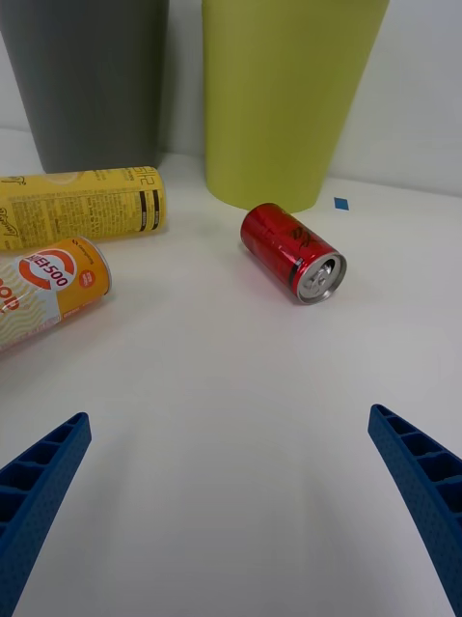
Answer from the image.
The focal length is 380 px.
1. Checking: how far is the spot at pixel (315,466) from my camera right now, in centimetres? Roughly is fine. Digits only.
22
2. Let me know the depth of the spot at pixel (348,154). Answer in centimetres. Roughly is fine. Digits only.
59
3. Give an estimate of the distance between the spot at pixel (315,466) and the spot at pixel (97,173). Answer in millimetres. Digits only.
314
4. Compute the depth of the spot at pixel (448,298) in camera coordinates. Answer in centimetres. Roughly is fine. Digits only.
37
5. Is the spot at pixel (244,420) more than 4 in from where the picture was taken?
Yes
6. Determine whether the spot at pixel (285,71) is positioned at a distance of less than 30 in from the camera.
Yes
